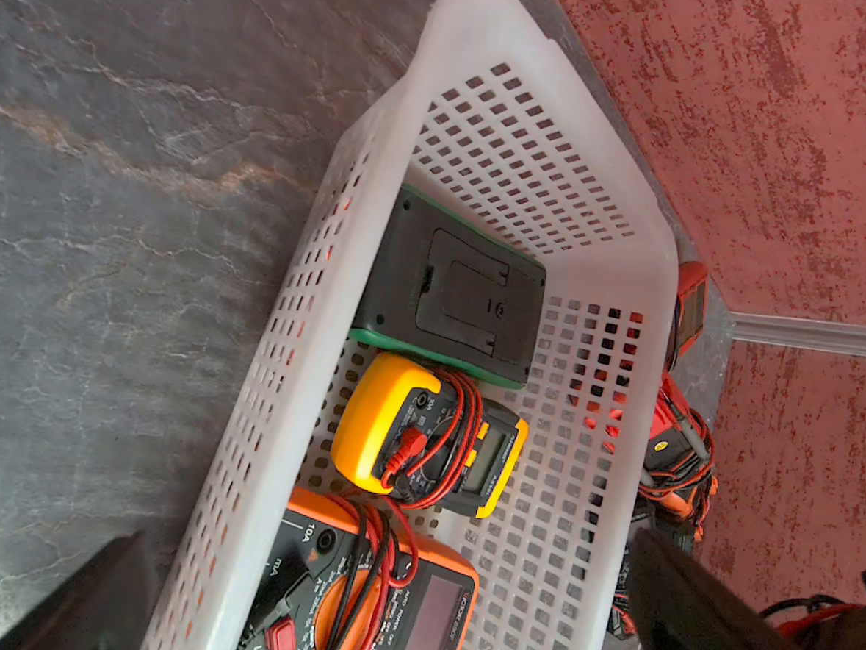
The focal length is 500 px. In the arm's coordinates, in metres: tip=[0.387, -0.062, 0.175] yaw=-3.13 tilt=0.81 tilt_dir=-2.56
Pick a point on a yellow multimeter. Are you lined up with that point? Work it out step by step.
Yellow multimeter: at (403, 398)
Where the gripper would land if lowered straight down: (140, 383)
Offset right in the picture ≈ 0.106 m
Offset up in the picture ≈ -0.016 m
Picture right, in the arm's axes = (cos(yaw), sin(yaw)) = (cos(-3.13), sin(-3.13)) = (-1.000, -0.012)
Picture up, in the arm's axes = (-sin(yaw), cos(yaw)) = (0.012, -1.000)
Move = offset right * picture right + offset up * picture up = 0.106 * (-1.000, -0.012) + (-0.016) * (0.012, -1.000) = (-0.106, 0.015) m
Goal = tip + move = (0.387, -0.062) + (-0.106, 0.015) = (0.281, -0.047) m
Length of the move = sqrt((-0.106)^2 + 0.015^2) = 0.107 m
Lined up (within 0.02 m)? 0.107 >= 0.02, so no
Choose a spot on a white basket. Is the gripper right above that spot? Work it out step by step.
White basket: at (491, 128)
Where the gripper would land if lowered straight down: (140, 383)
Offset right in the picture ≈ 0.147 m
Offset up in the picture ≈ 0.110 m
Picture right, in the arm's axes = (cos(yaw), sin(yaw)) = (cos(-3.13), sin(-3.13)) = (-1.000, -0.012)
Picture up, in the arm's axes = (-sin(yaw), cos(yaw)) = (0.012, -1.000)
Move = offset right * picture right + offset up * picture up = 0.147 * (-1.000, -0.012) + 0.110 * (0.012, -1.000) = (-0.146, -0.112) m
Goal = tip + move = (0.387, -0.062) + (-0.146, -0.112) = (0.241, -0.174) m
Length of the move = sqrt((-0.146)^2 + (-0.112)^2) = 0.184 m
Lined up (within 0.02 m)? 0.184 >= 0.02, so no
